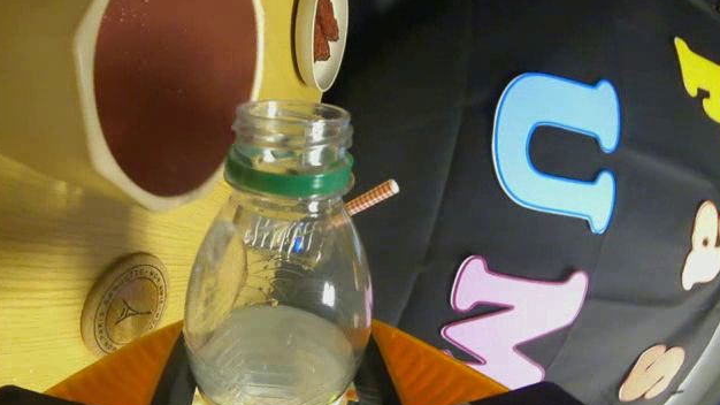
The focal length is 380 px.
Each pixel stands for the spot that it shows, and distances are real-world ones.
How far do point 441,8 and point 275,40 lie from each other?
0.492 m

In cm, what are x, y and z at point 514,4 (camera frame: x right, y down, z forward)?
(38.5, -49.3, 69.9)

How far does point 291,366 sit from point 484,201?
62.2cm

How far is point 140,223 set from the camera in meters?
0.225

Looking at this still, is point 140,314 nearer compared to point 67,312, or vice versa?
point 67,312

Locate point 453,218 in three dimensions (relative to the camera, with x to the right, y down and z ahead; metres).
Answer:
(0.170, 0.034, 0.668)

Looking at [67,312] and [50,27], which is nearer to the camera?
[50,27]

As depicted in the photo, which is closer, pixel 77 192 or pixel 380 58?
pixel 77 192

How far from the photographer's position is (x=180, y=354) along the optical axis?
10.6cm

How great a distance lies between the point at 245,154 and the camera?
8.8 cm

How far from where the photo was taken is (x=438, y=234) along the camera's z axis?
26.31 inches

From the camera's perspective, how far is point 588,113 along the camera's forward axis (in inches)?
26.09

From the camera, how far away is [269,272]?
0.094m

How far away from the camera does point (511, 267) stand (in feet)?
2.147

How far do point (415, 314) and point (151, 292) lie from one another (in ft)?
1.701

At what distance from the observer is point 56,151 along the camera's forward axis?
57mm

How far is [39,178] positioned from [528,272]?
721 millimetres

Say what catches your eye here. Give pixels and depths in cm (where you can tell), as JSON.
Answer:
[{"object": "cup", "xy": [107, 67]}, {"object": "small dish", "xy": [322, 27]}, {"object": "coaster", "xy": [125, 303], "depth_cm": 20.8}, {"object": "bottle", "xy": [277, 303], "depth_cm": 9.5}]
